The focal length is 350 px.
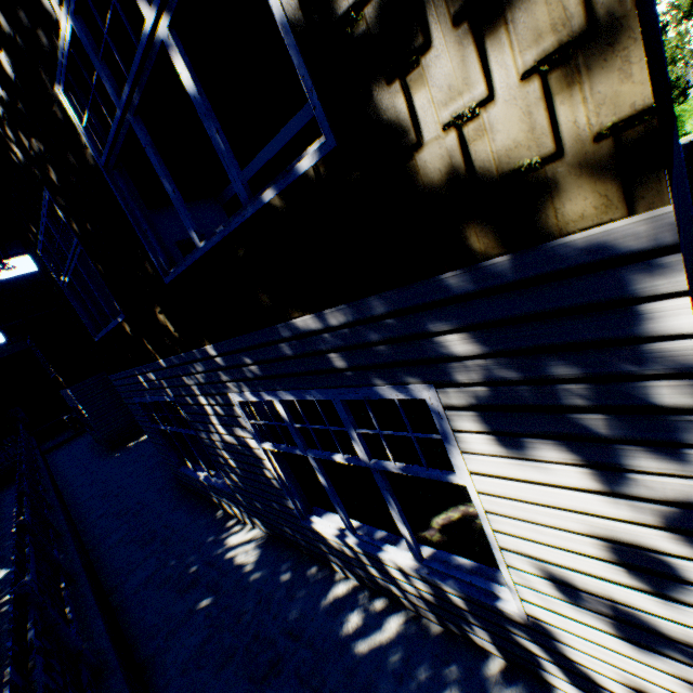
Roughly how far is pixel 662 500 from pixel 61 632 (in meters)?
4.97

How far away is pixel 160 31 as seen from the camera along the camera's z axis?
2254 millimetres

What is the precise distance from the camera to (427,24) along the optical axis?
52.2 inches

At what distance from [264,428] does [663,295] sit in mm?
3709

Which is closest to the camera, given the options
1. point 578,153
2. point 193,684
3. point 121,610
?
point 578,153

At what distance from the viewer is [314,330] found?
2.62 metres

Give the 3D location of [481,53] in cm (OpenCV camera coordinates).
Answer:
(49, -107, 127)

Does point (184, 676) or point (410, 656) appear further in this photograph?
point (184, 676)

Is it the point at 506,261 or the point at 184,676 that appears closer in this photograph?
the point at 506,261

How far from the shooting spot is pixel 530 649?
2.78m

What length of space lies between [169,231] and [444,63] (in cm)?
1017

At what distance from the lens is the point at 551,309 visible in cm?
152

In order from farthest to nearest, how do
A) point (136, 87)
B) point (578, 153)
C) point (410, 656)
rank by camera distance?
point (410, 656)
point (136, 87)
point (578, 153)

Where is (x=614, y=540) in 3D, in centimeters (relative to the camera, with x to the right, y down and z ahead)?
(143, 104, 185)

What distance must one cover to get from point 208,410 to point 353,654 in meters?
3.40

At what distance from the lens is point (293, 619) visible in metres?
4.35

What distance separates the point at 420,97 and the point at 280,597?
224 inches

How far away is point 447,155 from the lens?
58.8 inches

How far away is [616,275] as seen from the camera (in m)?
1.32

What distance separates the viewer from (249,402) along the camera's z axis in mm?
3998

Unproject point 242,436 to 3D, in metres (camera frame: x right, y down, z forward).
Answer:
(-1.40, 1.21, 4.65)

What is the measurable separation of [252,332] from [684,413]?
2902mm

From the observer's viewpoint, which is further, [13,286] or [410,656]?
[13,286]
